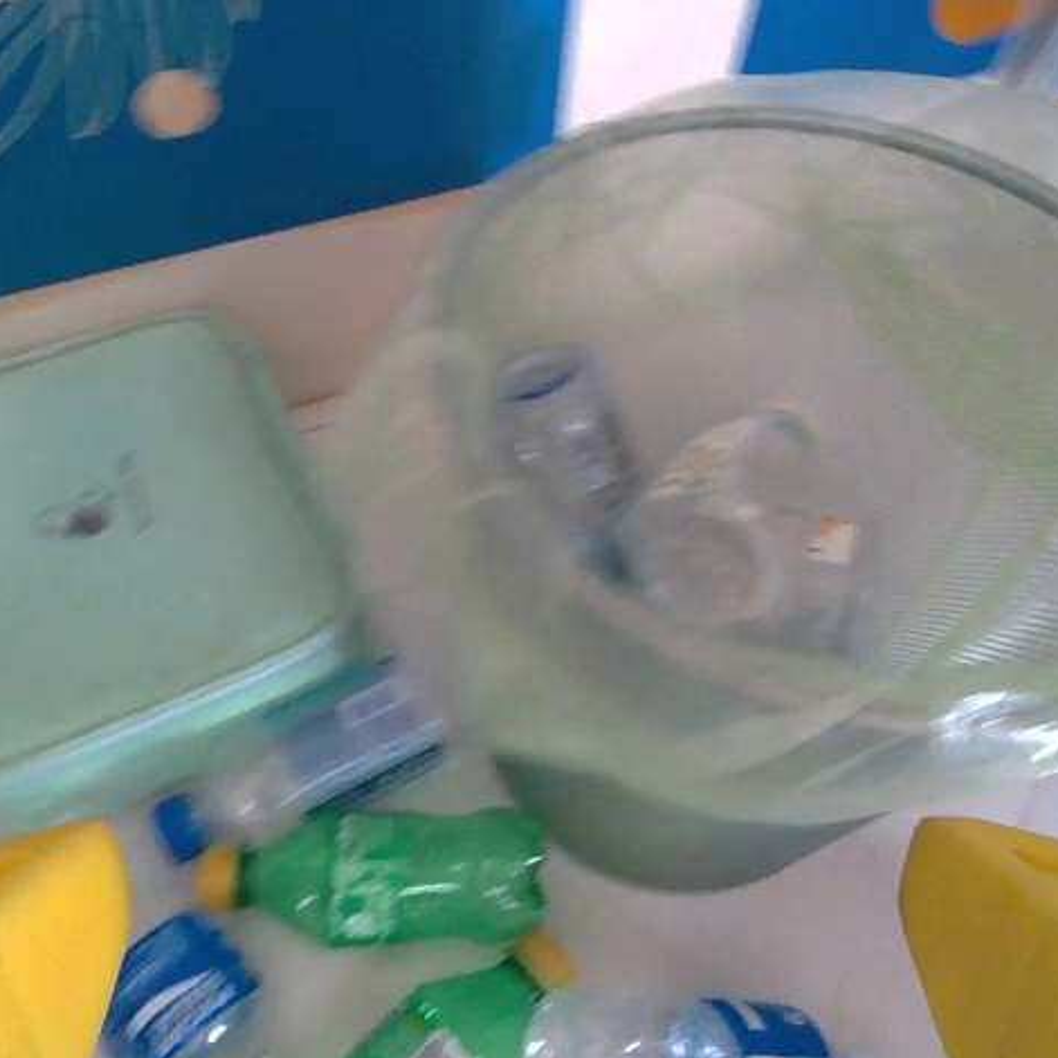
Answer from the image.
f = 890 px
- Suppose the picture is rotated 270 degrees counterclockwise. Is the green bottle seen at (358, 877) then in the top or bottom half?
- top
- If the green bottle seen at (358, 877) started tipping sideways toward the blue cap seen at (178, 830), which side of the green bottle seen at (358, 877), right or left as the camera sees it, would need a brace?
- left
